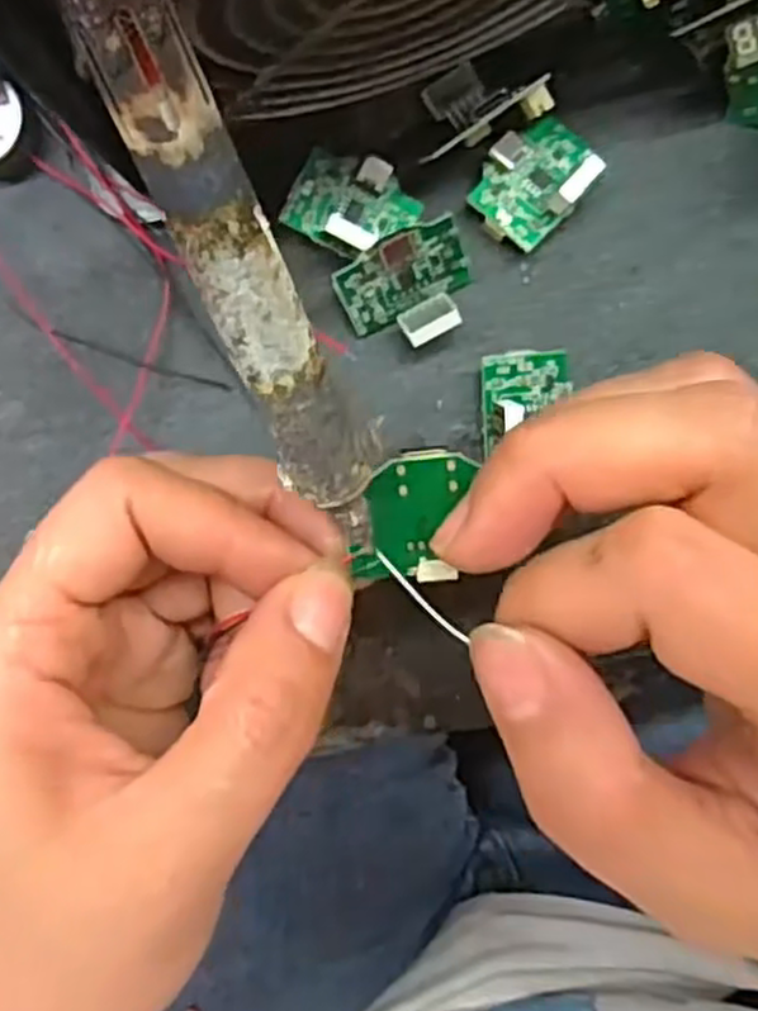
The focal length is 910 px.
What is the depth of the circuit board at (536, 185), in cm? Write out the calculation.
Opposite edges: (573, 131), (490, 235)
Actual span ≈ 3.2 cm
Span in the image = √((573 − 490)² + (235 − 131)²) = 133 px
Distance = focal length × actual span / span in the image = 910 × 3.2 / 133 = 21.9 cm
